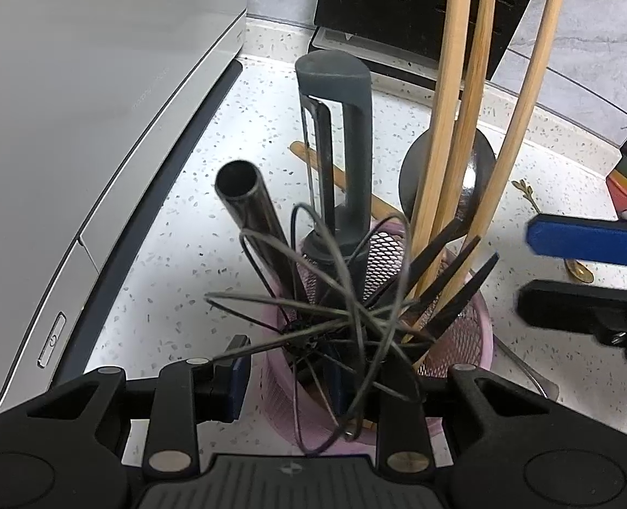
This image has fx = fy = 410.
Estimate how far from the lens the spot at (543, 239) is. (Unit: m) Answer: 0.146 metres
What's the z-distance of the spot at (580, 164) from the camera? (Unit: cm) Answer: 40.2 centimetres
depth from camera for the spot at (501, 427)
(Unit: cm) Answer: 6.7 centimetres
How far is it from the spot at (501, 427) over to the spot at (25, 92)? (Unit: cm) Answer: 16.5 centimetres
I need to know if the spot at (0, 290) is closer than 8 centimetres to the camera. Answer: No
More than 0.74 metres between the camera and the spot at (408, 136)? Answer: No
